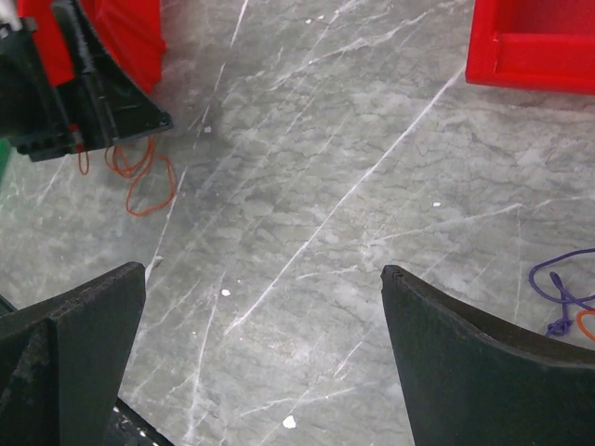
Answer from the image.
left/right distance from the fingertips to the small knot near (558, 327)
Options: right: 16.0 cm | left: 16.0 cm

right: 16.0 cm

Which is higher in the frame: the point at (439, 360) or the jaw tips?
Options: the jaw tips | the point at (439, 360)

the jaw tips

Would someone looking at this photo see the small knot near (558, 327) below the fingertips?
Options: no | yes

yes

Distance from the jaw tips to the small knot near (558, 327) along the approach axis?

1.5 cm

